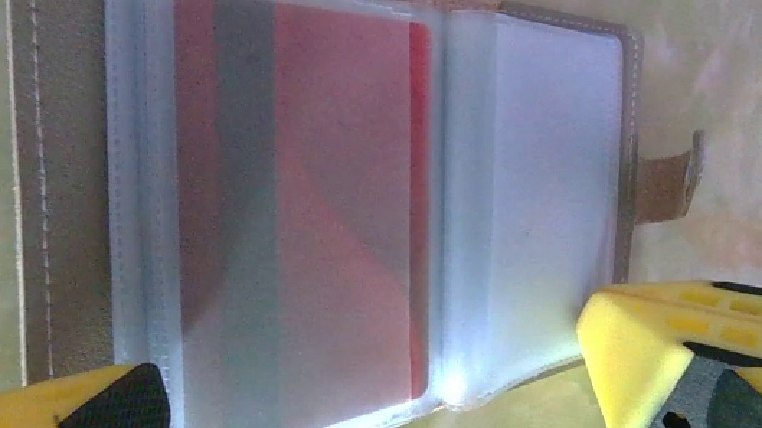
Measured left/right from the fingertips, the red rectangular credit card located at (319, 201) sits 2.4 cm to the left.
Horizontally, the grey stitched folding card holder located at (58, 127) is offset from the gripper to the left.
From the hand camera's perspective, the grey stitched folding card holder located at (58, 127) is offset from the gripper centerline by 3.6 cm up.
